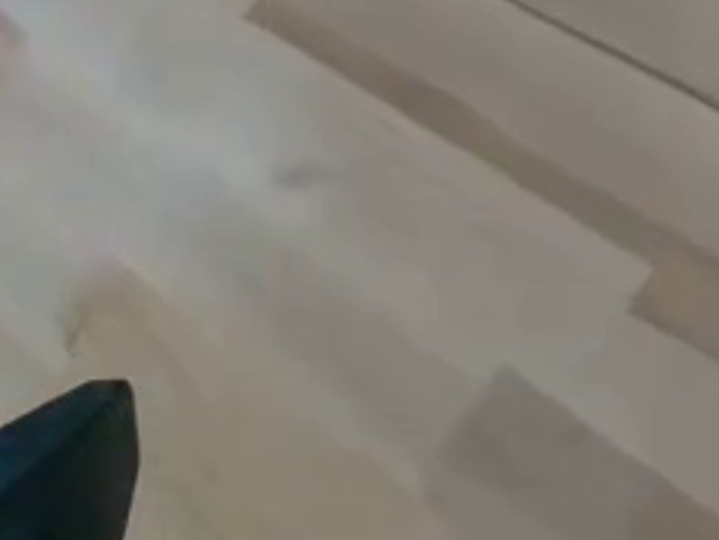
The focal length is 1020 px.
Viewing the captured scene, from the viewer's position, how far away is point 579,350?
0.268 m

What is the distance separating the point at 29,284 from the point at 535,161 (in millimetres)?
175

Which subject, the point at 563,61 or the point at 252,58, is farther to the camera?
the point at 252,58

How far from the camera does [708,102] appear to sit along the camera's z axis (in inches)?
10.50

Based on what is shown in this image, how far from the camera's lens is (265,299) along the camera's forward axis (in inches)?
12.20

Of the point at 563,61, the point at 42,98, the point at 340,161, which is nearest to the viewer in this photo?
the point at 563,61

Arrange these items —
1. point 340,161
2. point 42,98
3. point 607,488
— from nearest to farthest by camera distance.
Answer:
point 607,488 → point 340,161 → point 42,98

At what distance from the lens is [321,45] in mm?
319

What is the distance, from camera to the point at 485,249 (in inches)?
11.20

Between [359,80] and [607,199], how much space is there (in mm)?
86

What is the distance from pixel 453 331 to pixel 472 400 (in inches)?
0.78

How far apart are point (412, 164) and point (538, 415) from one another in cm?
8.1

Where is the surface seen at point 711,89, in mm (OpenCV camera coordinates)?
(94, -48, 267)

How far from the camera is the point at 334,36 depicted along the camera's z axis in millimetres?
318

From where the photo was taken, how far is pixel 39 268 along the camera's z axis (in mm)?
347

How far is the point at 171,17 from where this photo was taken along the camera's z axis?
1.134 feet

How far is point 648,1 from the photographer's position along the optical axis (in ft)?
0.914

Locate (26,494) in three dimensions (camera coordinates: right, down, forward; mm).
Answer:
(-26, 18, 83)

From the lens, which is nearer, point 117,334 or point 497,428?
point 497,428

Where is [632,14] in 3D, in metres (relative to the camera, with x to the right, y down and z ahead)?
(0.076, -0.071, 0.280)

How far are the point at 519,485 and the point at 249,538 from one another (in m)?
0.082

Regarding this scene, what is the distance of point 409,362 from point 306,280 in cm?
4.2

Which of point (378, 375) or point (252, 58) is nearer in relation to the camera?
point (378, 375)
